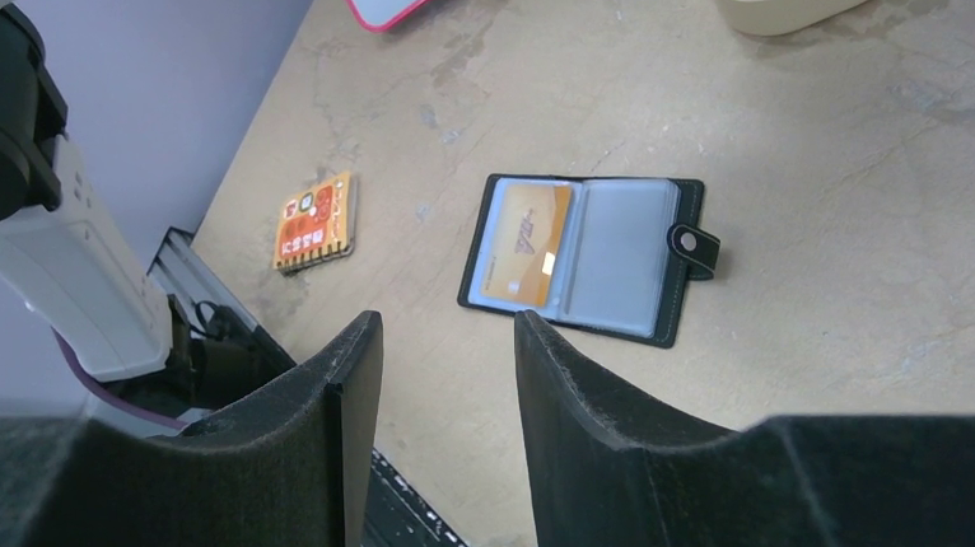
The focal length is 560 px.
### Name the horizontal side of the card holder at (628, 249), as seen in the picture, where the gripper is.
Left.

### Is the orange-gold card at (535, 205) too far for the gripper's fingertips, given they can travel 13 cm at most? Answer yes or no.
Yes.

